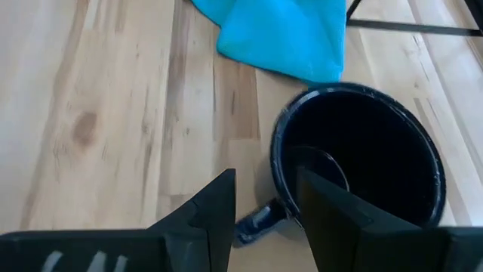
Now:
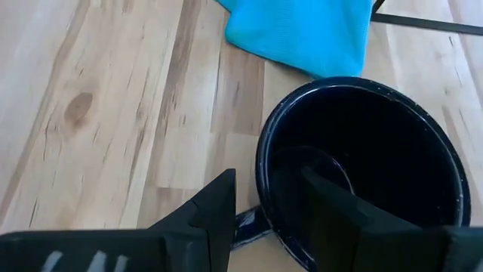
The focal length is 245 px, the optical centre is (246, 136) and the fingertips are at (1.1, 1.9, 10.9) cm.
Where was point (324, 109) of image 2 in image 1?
[319, 112]
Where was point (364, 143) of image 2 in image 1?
[355, 139]
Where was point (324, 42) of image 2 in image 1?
[308, 49]
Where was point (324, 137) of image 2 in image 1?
[320, 135]
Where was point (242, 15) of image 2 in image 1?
[232, 27]
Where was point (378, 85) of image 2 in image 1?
[363, 87]
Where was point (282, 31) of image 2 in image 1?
[269, 41]
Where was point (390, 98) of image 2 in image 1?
[375, 98]
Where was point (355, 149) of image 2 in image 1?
[348, 144]
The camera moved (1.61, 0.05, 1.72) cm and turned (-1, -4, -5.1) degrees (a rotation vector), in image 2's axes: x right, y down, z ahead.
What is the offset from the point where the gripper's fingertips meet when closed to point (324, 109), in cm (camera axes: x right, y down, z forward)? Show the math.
Match in image 1: (319, 112)
Lens distortion: small, but the parallax is too slight for a reliable depth
Depth by eye ≈ 14.4 cm
Right of the camera = (x − centre x) × depth / focal length = (324 − 246) × 14.4 / 245 = 4.6 cm
Down from the camera = (y − centre y) × depth / focal length = (109 − 136) × 14.4 / 245 = -1.6 cm
Offset = (right, down, depth) − fingertips = (4.6, -1.6, 14.4) − (1.1, 1.9, 10.9) = (3.5, -3.5, 3.5) cm
Is that point where the fingertips would close? no
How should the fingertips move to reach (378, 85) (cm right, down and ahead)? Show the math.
Match in image 1: (363, 87)
Lens distortion: small
Corrected for the turn = (363, 87) rotated by (1, 4, 5.1) degrees = (390, 92)
Disparity in x = 390 − 378 = 12 px
Pixels from centre = 390 − 246 = 144 px
Depth = (focal length × move right − pixels from centre × move ahead) / disparity = (245 × 1.61 − 144 × 1.72) / 12 = (394.45 − 247.68) / 12 = 146.77 / 12 = 12.2 cm
Right of the camera = (x − centre x) × depth / focal length = (378 − 246) × 12.2 / 245 = 6.6 cm
Down from the camera = (y − centre y) × depth / focal length = (85 − 136) × 12.2 / 245 = -2.5 cm
Offset = (right, down, depth) − fingertips = (6.6, -2.5, 12.2) − (1.1, 1.9, 10.9) = (5.5, -4.4, 1.3) cm
Is that point where the fingertips would close? no
